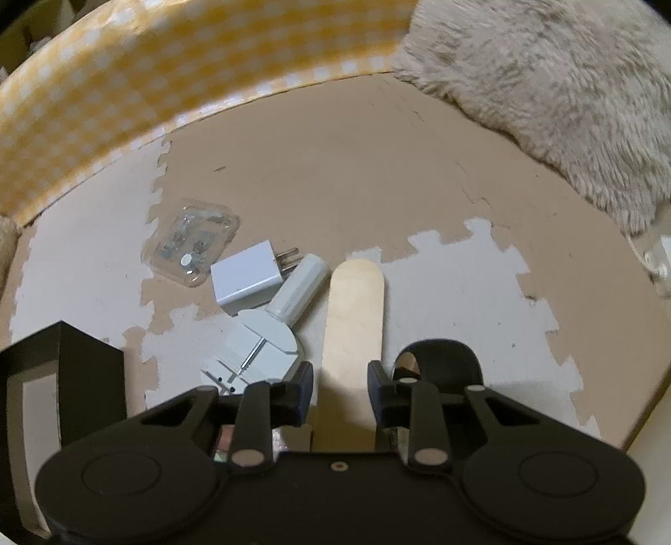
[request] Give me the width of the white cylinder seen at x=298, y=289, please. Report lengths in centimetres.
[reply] 2.0
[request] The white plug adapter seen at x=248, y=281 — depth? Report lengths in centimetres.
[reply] 19.5
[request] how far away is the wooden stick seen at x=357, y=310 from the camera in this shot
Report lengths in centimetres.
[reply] 19.0
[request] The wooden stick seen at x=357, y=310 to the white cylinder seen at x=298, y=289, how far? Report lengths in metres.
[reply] 0.038
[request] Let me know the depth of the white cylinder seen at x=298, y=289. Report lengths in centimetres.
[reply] 18.9
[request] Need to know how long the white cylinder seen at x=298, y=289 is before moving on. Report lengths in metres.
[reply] 0.047
